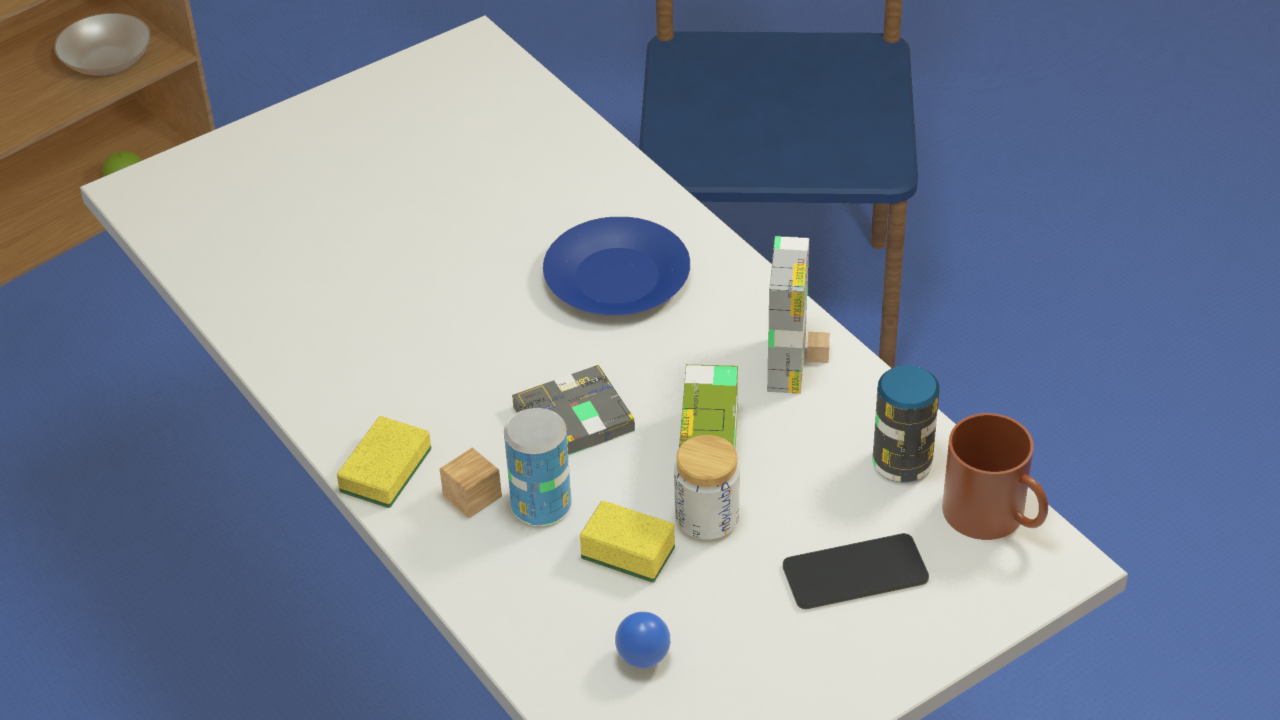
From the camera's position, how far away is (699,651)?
7.422 feet

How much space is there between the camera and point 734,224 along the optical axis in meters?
4.086

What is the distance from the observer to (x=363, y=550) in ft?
11.616

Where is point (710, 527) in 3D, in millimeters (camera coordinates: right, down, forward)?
(75, 178, 2349)

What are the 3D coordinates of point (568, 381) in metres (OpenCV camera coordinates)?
(-0.081, 0.024, 2.515)

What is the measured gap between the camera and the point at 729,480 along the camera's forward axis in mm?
2318

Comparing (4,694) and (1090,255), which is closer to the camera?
(4,694)

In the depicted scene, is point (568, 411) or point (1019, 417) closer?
point (568, 411)

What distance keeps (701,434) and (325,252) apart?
60.5 centimetres

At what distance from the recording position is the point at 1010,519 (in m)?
2.346

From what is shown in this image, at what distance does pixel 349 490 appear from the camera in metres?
2.422

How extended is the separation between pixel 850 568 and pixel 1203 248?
1905 mm

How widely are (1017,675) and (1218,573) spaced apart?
15.25 inches

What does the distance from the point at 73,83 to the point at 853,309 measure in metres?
1.463

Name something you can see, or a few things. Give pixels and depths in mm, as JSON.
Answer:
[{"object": "box", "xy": [581, 407], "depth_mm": 2485}, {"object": "jar", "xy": [707, 487], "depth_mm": 2311}]

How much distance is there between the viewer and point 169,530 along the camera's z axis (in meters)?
3.582

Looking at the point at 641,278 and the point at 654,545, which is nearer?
the point at 654,545

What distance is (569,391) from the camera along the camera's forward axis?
2.504 m
